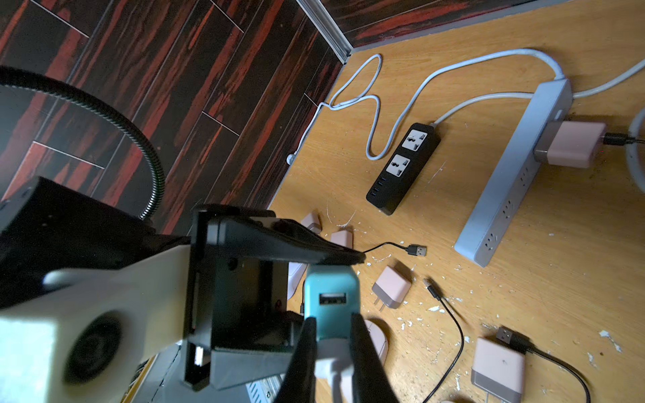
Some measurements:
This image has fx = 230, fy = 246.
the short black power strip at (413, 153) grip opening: 0.05 m
